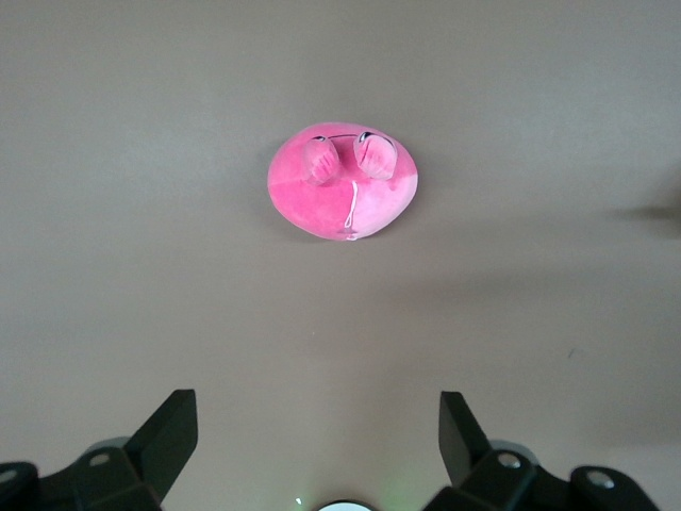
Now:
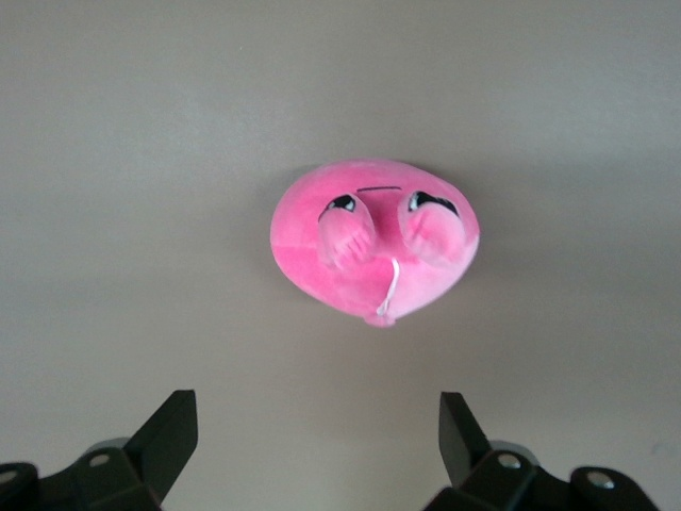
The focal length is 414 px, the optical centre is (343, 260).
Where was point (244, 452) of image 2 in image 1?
[247, 372]
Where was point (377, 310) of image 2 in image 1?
[344, 224]
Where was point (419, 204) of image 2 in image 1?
[366, 137]
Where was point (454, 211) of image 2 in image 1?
[391, 143]
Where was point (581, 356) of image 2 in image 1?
[507, 278]
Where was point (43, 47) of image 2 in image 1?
[98, 55]
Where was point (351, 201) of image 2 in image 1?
[322, 138]
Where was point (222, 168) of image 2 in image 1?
[230, 140]
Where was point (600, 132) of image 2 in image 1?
[504, 106]
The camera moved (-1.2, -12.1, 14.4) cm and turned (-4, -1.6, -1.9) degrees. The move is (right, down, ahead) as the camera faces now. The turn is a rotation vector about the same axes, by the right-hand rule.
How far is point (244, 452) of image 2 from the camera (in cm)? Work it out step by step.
In image 1: (247, 372)
Lens distortion: small
With the camera's turn undone = (247, 372) rotated by (4, 1.6, 1.9) degrees = (257, 338)
Disparity in y = 338 - 452 = -114 px
Pixels from centre = 338 - 260 = 78 px
Depth = (focal length * move down - pixels from centre * move ahead) / disparity = (414 * (-12.1) - 78 * 14.4) / (-114) = (-5009.4 - 1123.2) / (-114) = -6132.6 / (-114) = 53.8 cm
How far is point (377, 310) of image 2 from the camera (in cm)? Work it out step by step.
In image 1: (344, 224)
Lens distortion: small
With the camera's turn undone = (344, 224) rotated by (4, 1.6, 1.9) degrees = (357, 195)
Disparity in y = 195 - 310 = -115 px
Pixels from centre = 195 - 260 = -65 px
Depth = (focal length * move down - pixels from centre * move ahead) / disparity = (414 * (-12.1) - (-65) * 14.4) / (-115) = (-5009.4 - (-936)) / (-115) = -4073.4 / (-115) = 35.4 cm
